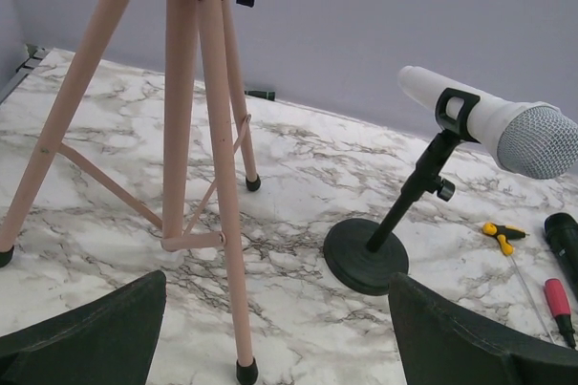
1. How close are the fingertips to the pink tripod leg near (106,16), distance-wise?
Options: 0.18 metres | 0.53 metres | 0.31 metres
0.18 metres
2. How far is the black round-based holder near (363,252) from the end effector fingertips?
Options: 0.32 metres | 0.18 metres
0.32 metres
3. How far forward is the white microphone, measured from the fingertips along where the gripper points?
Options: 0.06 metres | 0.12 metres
0.12 metres
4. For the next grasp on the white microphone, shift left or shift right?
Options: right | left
right
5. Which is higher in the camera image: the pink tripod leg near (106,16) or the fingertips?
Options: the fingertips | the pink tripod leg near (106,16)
the pink tripod leg near (106,16)
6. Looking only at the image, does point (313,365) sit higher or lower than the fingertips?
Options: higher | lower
lower
